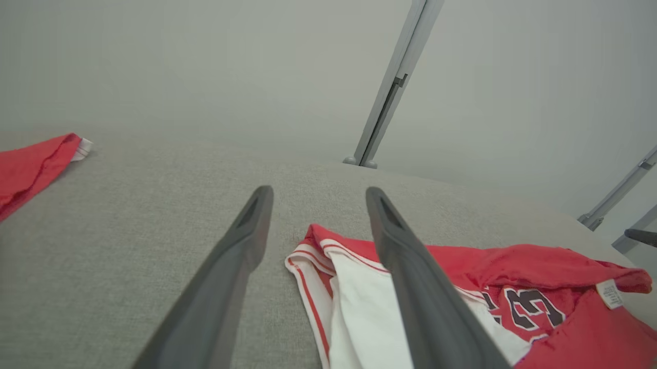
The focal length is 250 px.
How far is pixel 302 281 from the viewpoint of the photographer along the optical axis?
0.216m

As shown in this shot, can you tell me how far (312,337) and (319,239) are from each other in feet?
0.243

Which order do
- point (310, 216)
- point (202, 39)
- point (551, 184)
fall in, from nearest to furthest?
1. point (310, 216)
2. point (202, 39)
3. point (551, 184)

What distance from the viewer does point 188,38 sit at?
0.546m

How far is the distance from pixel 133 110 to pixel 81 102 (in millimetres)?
118

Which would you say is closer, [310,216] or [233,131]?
[310,216]

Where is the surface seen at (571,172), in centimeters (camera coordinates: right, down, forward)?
(90.6, -1.8, 90.4)

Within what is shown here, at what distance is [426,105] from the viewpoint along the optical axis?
0.701 metres

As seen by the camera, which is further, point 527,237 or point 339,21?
point 339,21

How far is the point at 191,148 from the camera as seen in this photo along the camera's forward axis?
0.366 metres

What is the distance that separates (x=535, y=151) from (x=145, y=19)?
1.161 m

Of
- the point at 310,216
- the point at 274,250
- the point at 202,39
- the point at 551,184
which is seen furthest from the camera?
the point at 551,184

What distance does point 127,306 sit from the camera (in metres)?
0.170

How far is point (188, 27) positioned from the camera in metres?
0.534

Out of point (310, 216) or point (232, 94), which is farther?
point (232, 94)

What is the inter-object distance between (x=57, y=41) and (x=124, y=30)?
0.511 ft

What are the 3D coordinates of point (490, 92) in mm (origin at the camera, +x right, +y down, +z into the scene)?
(460, -239, 698)

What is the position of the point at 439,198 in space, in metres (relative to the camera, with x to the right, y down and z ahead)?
(0.187, 0.035, 0.420)

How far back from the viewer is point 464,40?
0.615 metres

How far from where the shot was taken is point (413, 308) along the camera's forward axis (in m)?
0.063

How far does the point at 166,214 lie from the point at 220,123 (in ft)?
1.549

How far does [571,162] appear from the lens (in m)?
0.876

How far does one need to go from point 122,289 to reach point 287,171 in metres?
0.229
